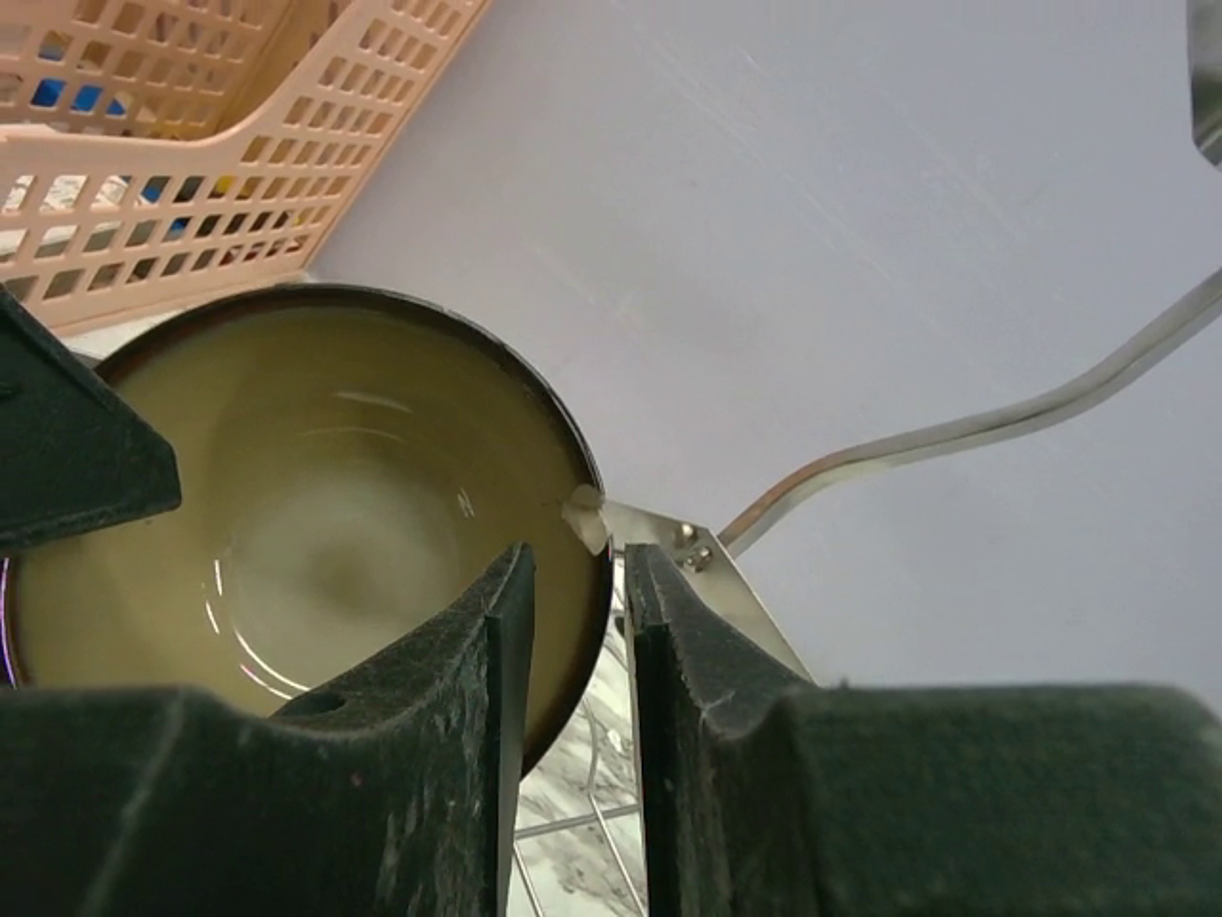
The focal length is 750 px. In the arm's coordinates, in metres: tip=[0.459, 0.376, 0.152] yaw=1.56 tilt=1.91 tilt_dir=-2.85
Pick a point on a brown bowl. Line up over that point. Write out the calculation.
Brown bowl: pixel (367, 447)
Spot straight below the gripper: (580, 554)
Error right in the picture: about -0.044 m
Error up in the picture: about 0.027 m
Picture right, in the arm's axes = (cos(yaw), sin(yaw)) = (cos(1.56), sin(1.56)) = (0.011, 1.000)
Picture up, in the arm's axes = (-sin(yaw), cos(yaw)) = (-1.000, 0.011)
Move = error right * picture right + error up * picture up = -0.044 * (0.011, 1.000) + 0.027 * (-1.000, 0.011) = (-0.027, -0.044) m
Goal = tip + move = (0.459, 0.376) + (-0.027, -0.044) = (0.432, 0.332) m
Length of the move = sqrt((-0.027)^2 + (-0.044)^2) = 0.052 m
Lined up to begin with (within 0.02 m)? 0.052 >= 0.02, so no
